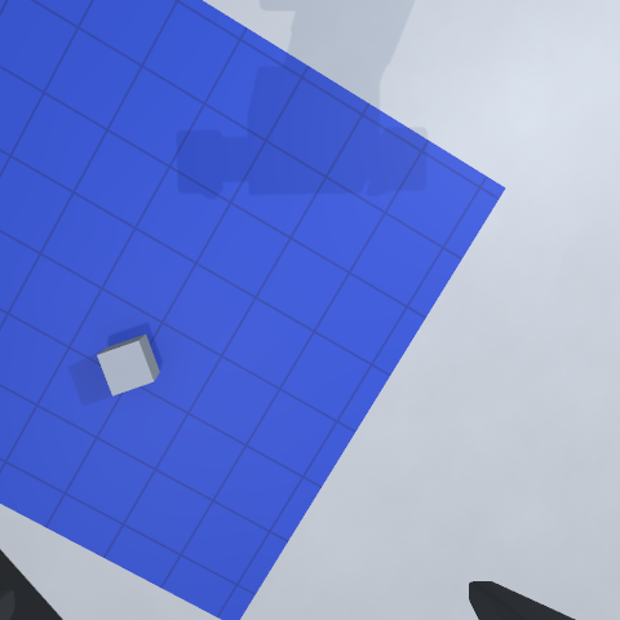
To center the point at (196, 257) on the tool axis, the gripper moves 3.3 centimeters left and 7.5 centimeters up.
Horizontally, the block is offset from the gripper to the left.
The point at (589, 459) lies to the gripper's right.
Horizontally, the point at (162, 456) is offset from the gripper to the left.
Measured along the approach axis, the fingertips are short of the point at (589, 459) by 32.4 centimeters.
